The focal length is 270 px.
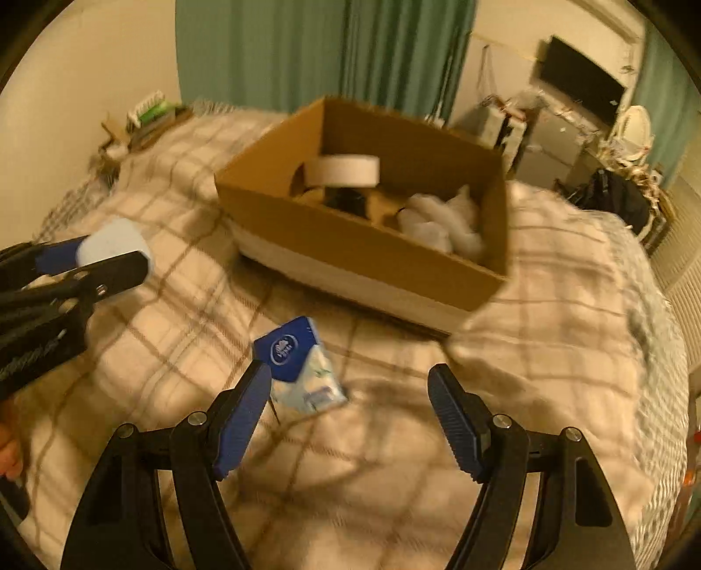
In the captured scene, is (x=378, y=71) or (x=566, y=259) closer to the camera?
(x=566, y=259)

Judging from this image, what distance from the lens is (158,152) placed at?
0.799 feet

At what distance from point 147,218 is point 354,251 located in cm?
21.2

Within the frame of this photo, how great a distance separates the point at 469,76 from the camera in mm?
1336

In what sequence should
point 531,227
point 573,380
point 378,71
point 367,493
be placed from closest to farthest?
point 367,493 < point 573,380 < point 531,227 < point 378,71

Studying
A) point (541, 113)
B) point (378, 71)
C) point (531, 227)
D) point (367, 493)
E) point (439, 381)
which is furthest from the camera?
point (378, 71)

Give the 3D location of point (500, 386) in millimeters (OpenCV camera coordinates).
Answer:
(99, 61, 152)

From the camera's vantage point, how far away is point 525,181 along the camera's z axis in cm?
143.7

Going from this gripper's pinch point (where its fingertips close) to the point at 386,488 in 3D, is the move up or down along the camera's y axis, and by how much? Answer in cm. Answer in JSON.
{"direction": "down", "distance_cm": 7.2}

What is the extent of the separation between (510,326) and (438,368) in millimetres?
162

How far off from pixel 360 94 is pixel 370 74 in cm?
19.7

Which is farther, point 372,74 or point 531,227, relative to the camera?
point 372,74

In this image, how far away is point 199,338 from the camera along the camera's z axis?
183 millimetres

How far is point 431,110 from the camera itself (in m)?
1.679

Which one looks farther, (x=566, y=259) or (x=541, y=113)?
(x=541, y=113)

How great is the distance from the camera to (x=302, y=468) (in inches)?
5.93

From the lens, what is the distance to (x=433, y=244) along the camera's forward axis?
20.3 cm

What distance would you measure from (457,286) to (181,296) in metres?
0.204

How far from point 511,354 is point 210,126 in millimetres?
454

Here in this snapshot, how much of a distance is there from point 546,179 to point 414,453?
77.67 inches

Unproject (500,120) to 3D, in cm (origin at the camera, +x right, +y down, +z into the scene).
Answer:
(91.1, -105.7, 120.3)

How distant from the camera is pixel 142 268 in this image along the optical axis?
4.31 inches

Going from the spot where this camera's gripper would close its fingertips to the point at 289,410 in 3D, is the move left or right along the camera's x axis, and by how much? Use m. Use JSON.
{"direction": "left", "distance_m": 0.046}

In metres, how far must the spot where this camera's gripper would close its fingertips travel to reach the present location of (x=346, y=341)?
0.089

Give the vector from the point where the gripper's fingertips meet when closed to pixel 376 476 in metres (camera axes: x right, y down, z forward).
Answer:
(0.014, 0.071, 0.004)

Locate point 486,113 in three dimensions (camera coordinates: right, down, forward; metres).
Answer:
(0.857, -1.140, 1.256)

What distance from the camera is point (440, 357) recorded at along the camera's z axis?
0.216m
